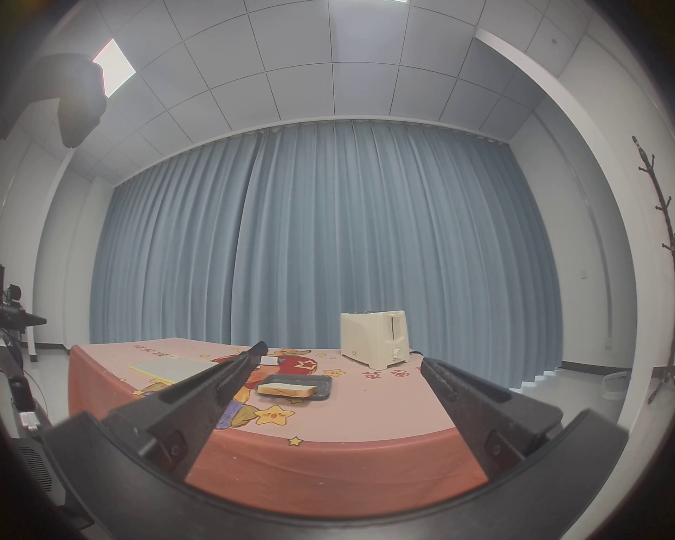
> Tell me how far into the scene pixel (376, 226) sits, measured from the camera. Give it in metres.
1.37 metres
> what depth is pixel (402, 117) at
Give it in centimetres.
160 centimetres
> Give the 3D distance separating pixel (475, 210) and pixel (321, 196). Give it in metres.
1.39 metres
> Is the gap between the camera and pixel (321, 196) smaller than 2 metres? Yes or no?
Yes
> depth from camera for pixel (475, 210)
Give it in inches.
54 inches
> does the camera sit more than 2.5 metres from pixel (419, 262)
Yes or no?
No
